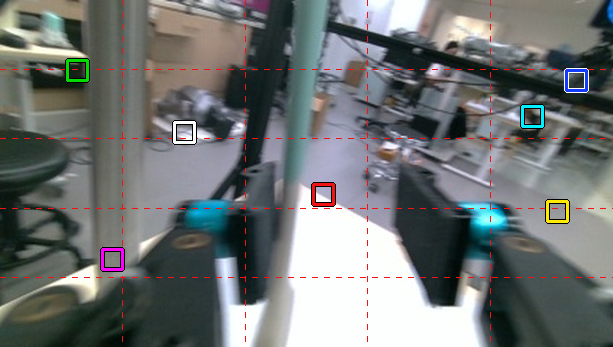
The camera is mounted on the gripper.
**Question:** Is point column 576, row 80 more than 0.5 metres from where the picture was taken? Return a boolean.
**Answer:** true

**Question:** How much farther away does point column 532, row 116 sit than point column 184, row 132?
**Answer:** Roughly 1.99 metres.

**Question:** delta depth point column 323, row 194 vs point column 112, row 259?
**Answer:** Around 1.91 metres deeper.

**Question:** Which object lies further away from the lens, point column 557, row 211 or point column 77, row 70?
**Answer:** Point column 557, row 211, by depth.

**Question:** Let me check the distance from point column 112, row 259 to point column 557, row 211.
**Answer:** Approximately 3.66 metres.

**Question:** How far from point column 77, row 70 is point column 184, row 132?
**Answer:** They're about 0.75 metres apart.

